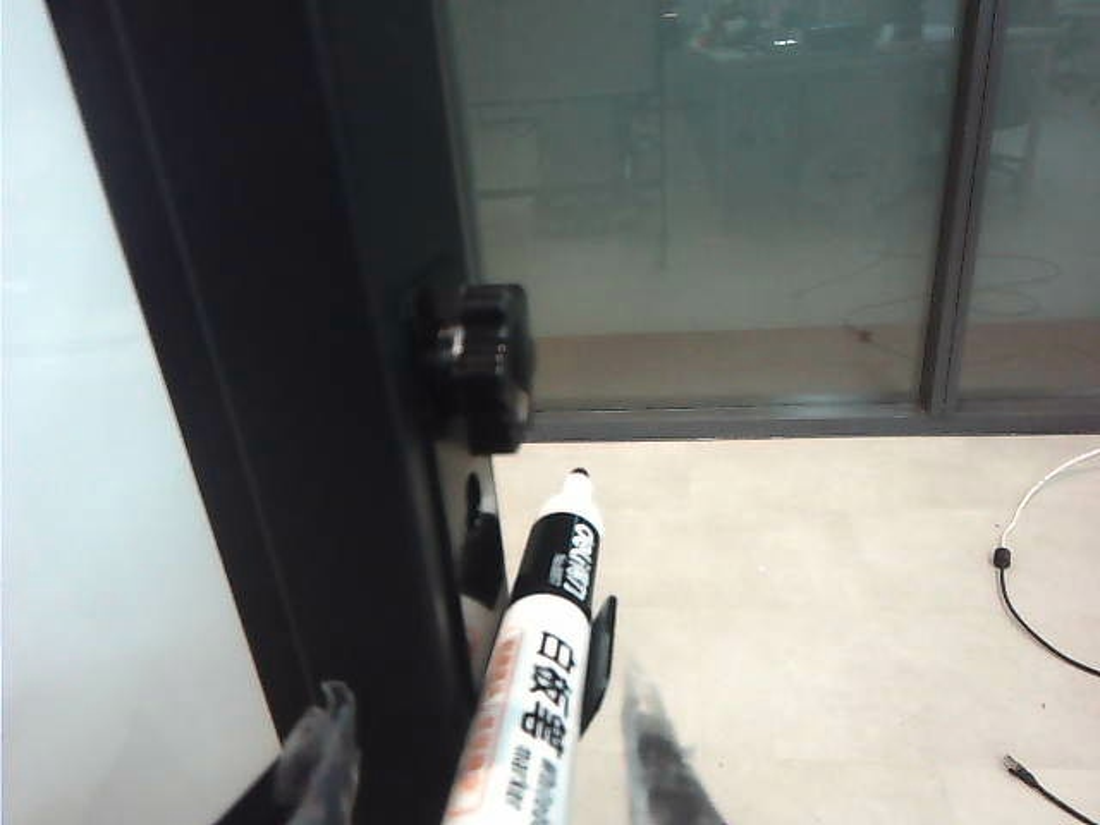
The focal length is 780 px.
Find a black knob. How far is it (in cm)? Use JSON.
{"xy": [483, 344], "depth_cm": 9.5}
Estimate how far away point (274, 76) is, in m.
0.07
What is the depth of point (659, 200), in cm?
165.2
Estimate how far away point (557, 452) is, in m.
1.84
